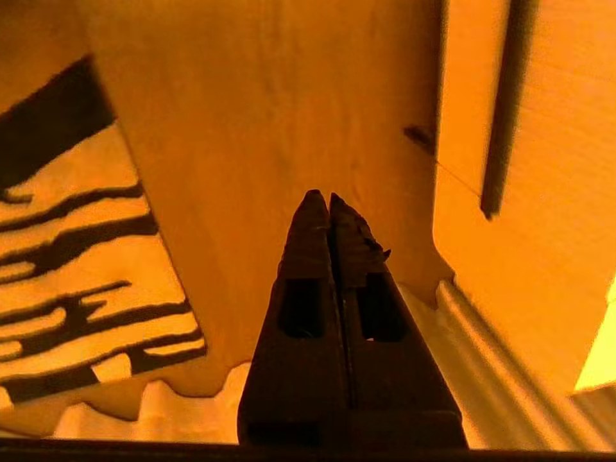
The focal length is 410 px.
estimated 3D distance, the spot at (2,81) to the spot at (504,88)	23.4 inches
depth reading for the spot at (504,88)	16.0 inches
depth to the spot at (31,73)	20.3 inches
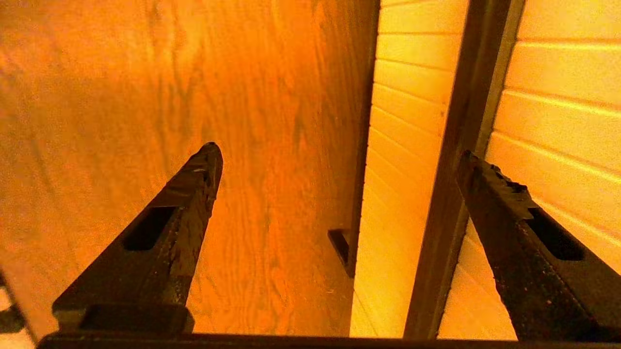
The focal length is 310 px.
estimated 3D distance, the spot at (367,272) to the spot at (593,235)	10.3 inches
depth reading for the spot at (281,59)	15.1 inches
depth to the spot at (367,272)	13.9 inches
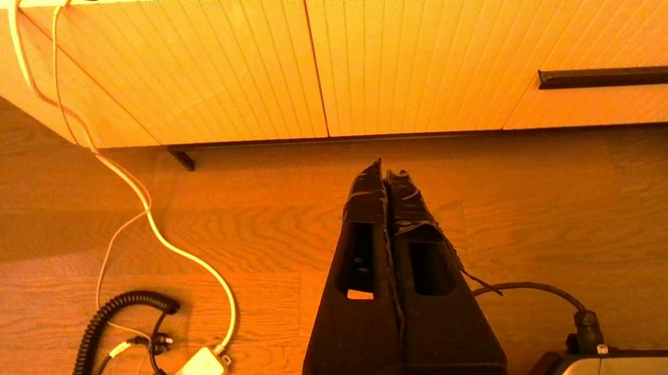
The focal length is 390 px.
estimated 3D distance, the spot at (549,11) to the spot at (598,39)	4.0 inches
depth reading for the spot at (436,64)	21.5 inches
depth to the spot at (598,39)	19.7 inches
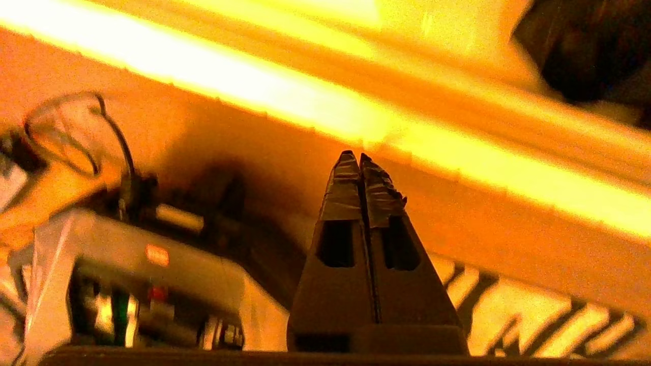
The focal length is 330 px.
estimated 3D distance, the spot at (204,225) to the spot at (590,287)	28.5 inches
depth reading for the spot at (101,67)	23.0 inches
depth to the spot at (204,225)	17.6 inches
